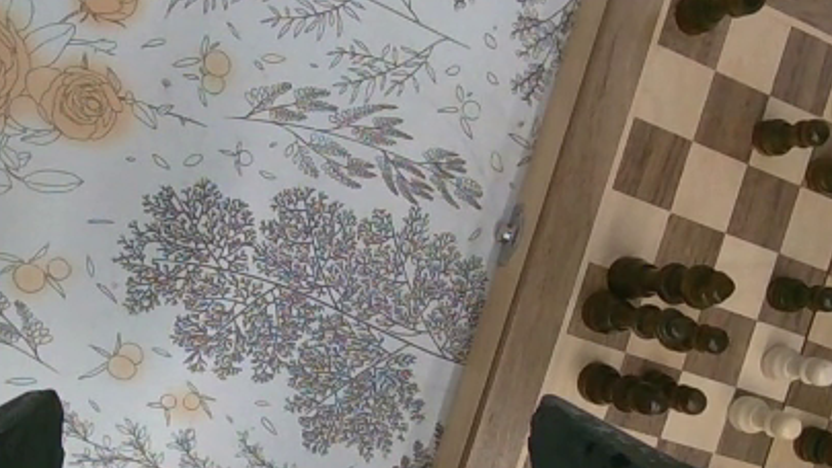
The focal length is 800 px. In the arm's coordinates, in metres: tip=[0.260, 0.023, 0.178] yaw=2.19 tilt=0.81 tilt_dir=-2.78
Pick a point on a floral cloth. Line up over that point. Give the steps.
Floral cloth: pixel (130, 111)
Spot straight below the gripper: (183, 318)
Gap right in the picture ~ -0.019 m
Gap up in the picture ~ 0.078 m
Picture right, in the arm's axes = (cos(yaw), sin(yaw)) = (cos(2.19), sin(2.19)) = (-0.580, 0.814)
Picture up, in the arm's axes = (-sin(yaw), cos(yaw)) = (-0.814, -0.580)
Move = gap right * picture right + gap up * picture up = -0.019 * (-0.580, 0.814) + 0.078 * (-0.814, -0.580) = (-0.052, -0.061) m
Goal = tip + move = (0.260, 0.023) + (-0.052, -0.061) = (0.208, -0.038) m
Distance to move = sqrt((-0.052)**2 + (-0.061)**2) = 0.080 m
Lined up before the move (within 0.02 m)? 0.080 >= 0.02, so no
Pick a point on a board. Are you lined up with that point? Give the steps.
Board: pixel (648, 169)
Spot straight below the gripper: (183, 318)
Gap right in the picture ~ 0.187 m
Gap up in the picture ~ 0.061 m
Picture right, in the arm's axes = (cos(yaw), sin(yaw)) = (cos(2.19), sin(2.19)) = (-0.580, 0.814)
Picture up, in the arm's axes = (-sin(yaw), cos(yaw)) = (-0.814, -0.580)
Move = gap right * picture right + gap up * picture up = 0.187 * (-0.580, 0.814) + 0.061 * (-0.814, -0.580) = (-0.158, 0.117) m
Goal = tip + move = (0.260, 0.023) + (-0.158, 0.117) = (0.102, 0.140) m
Distance to move = sqrt((-0.158)**2 + 0.117**2) = 0.197 m
Lined up (within 0.02 m)? 0.197 >= 0.02, so no
